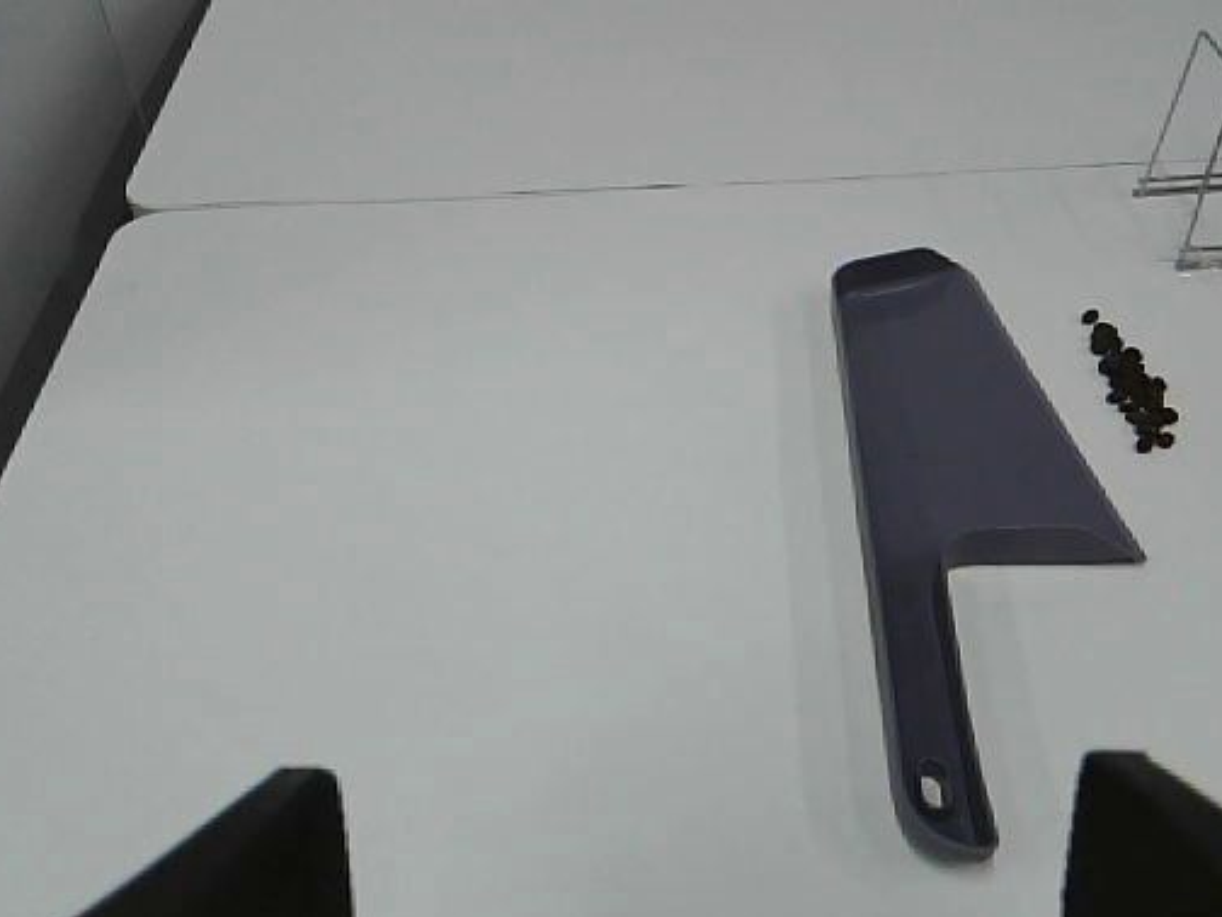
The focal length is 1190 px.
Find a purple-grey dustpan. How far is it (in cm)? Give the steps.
Pixel: (958, 411)
Edge pixels: (865, 565), (1130, 533)
Size in pixels = sqrt((1130 - 865)^2 + (565 - 533)^2) = 267 px
Physical size: about 11.5 cm
Depth = focal length * physical size / size in pixels = 1190 * 11.5 / 267 = 51.3 cm
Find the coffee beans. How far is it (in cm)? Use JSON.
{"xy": [1131, 391], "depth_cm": 57.4}
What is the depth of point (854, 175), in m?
0.72
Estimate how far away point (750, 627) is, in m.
0.47
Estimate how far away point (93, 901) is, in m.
0.39
